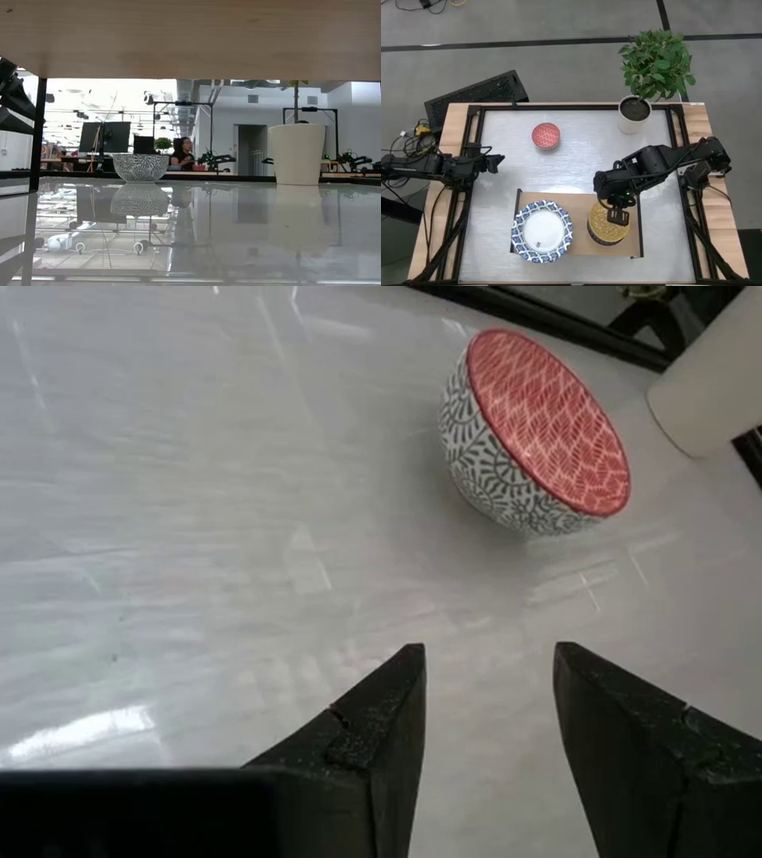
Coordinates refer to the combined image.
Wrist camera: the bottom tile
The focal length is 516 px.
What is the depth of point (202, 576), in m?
0.19
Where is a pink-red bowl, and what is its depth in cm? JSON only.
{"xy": [537, 432], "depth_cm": 33.0}
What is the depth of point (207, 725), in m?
0.17
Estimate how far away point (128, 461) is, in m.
0.19
